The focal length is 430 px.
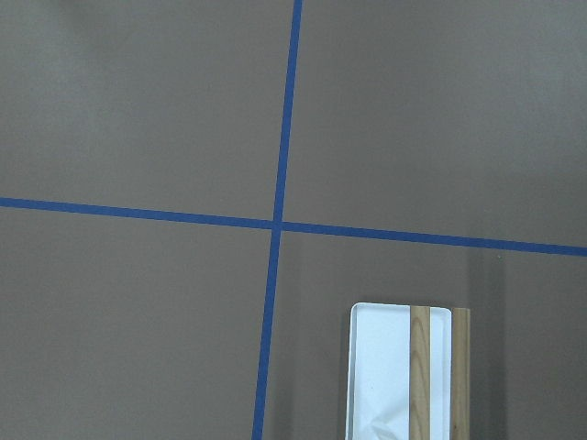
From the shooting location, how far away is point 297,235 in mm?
466

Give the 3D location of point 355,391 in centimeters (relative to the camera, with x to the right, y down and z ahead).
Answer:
(6.3, 17.3, 43.6)

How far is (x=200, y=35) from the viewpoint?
19.99 inches

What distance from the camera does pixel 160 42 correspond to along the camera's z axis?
50.6 centimetres

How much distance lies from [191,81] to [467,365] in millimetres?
411

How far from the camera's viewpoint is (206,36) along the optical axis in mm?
508

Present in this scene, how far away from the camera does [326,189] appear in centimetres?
47.5

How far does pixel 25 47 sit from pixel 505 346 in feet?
2.10

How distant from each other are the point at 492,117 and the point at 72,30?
1.656 ft

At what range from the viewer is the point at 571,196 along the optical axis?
0.48 meters

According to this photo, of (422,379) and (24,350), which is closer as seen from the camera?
(422,379)

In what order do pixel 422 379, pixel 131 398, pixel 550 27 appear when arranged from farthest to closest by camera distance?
1. pixel 550 27
2. pixel 131 398
3. pixel 422 379

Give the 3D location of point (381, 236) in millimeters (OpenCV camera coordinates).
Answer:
(95, 15, 467)

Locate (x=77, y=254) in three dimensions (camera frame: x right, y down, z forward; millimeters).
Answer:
(-233, 34, 460)

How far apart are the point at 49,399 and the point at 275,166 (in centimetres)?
33.8

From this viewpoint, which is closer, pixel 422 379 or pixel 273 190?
pixel 422 379

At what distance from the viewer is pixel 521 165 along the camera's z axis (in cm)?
48.2

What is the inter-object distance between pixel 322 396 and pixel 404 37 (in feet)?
1.38

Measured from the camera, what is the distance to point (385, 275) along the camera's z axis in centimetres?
45.9

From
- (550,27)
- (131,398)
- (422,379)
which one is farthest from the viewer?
(550,27)

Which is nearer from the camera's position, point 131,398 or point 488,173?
point 131,398

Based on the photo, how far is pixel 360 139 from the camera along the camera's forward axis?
0.49 m

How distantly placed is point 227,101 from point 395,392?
0.37 metres
